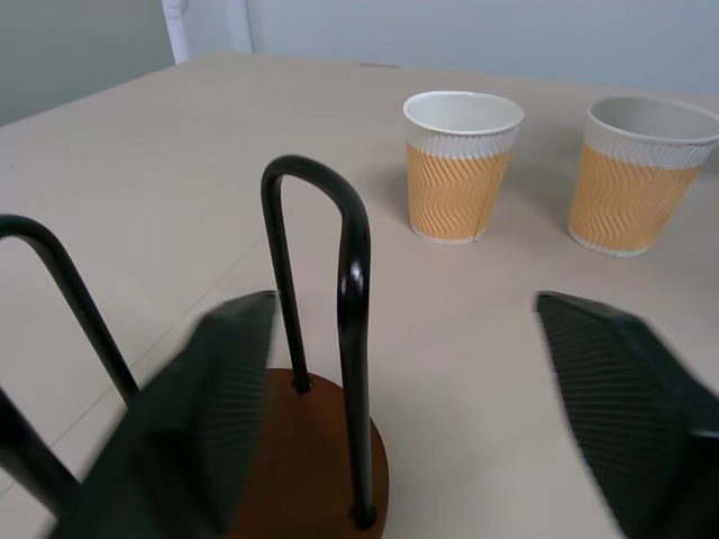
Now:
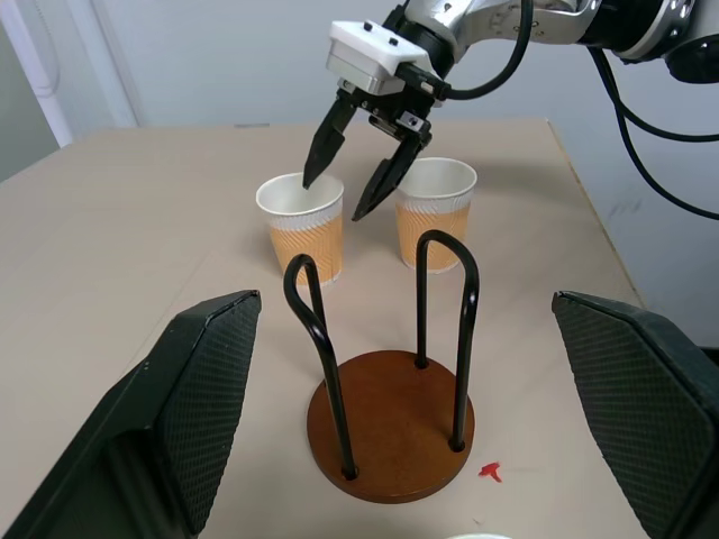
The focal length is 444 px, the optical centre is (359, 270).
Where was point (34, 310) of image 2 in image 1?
[113, 211]
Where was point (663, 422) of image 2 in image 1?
on the gripper
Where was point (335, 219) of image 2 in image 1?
[503, 154]
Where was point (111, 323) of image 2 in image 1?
[192, 241]
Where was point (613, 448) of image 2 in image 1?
on the gripper
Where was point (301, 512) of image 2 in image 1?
out of view
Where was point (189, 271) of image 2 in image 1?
[291, 199]
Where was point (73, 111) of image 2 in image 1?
[195, 35]
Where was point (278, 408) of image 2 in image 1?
[389, 392]
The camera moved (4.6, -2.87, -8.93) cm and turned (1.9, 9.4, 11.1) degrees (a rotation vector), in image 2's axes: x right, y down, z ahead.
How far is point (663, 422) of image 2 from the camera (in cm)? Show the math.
In image 1: it moves with the camera, so can't triangulate
Depth ≈ 6.7 cm
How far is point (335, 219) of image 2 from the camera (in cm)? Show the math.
In image 1: (503, 154)
Lens distortion: small
Without the rotation = (503, 154) rotated by (-1.9, -9.4, -11.1) degrees = (403, 156)
Disparity in x = 403 - 335 = 68 px
Pixels from centre = 403 - 359 = 44 px
Depth = (focal length · move right - pixels from centre · move ahead) / disparity = (444 · 4.6 - 44 · (-8.93)) / 68 = (2042.4 - (-392.92)) / 68 = 2435.32 / 68 = 35.8 cm
